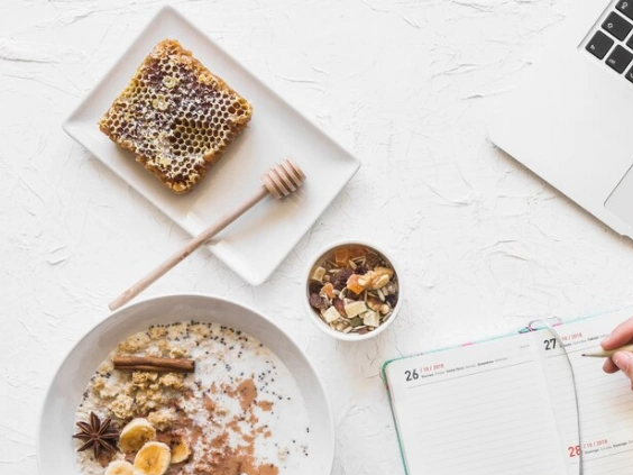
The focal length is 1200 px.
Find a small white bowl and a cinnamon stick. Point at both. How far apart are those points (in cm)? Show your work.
Small white bowl: at (314, 311), depth: about 90.5 cm
Cinnamon stick: at (153, 364), depth: about 89.5 cm
Offset across the image: about 12.5 cm
Depth offset = 90.5 - 89.5 = 1.0 cm
Straight-line distance = sqrt(offset across the image^2 + depth offset^2) = sqrt(12.5^2 + 1.0^2) = 12.5 cm
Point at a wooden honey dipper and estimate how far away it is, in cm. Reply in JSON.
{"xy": [271, 185], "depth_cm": 91.0}
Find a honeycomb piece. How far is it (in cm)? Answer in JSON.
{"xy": [175, 116], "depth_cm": 91.2}
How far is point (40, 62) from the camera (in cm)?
94.4
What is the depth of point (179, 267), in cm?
93.4
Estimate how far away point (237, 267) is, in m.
0.914
